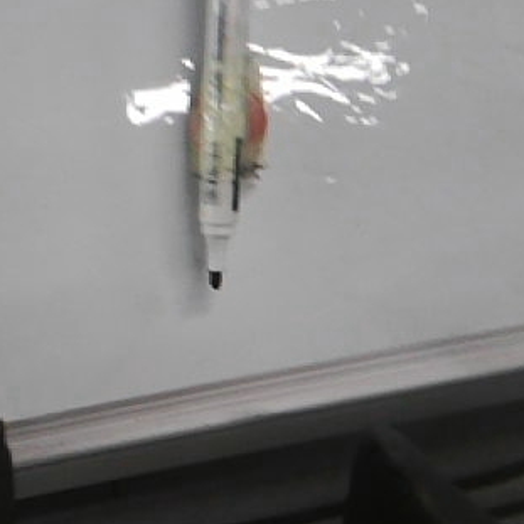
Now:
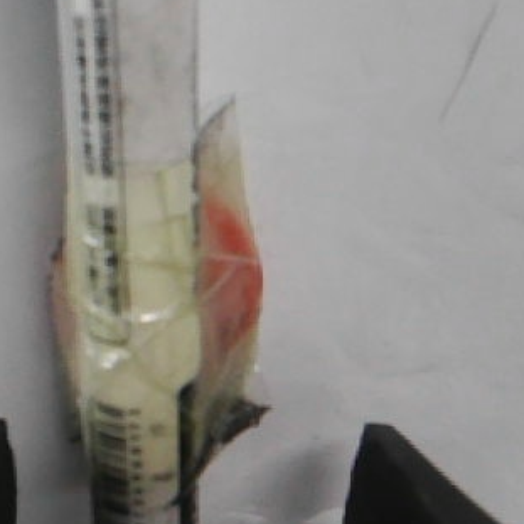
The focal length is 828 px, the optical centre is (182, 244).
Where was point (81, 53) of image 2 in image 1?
[214, 23]
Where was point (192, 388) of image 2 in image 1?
[241, 141]
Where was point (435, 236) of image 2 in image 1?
[336, 120]
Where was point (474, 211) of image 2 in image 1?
[352, 111]
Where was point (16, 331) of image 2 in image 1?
[170, 145]
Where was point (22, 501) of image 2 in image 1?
[166, 222]
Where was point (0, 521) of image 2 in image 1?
on the gripper
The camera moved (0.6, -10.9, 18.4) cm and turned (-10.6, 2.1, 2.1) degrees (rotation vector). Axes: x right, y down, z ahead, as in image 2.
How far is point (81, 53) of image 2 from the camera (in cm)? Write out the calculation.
In image 1: (214, 23)
Lens distortion: small
Without the rotation = (214, 23) rotated by (10.6, -2.1, -2.1) degrees = (173, -152)
Shift in y = -152 - 53 = -205 px
Pixels from centre = -152 - 244 = -396 px
Depth = (focal length * move down - pixels from centre * move ahead) / shift = (828 * (-10.9) - (-396) * 18.4) / (-205) = (-9025.2 - (-7286.4)) / (-205) = -1738.8 / (-205) = 8.5 cm
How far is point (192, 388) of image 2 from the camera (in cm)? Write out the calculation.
In image 1: (241, 141)
Lens distortion: small
Without the rotation = (241, 141) rotated by (10.6, -2.1, -2.1) degrees = (205, -21)
Shift in y = -21 - 388 = -409 px
Pixels from centre = -21 - 244 = -265 px
Depth = (focal length * move down - pixels from centre * move ahead) / shift = (828 * (-10.9) - (-265) * 18.4) / (-409) = (-9025.2 - (-4876)) / (-409) = -4149.2 / (-409) = 10.1 cm
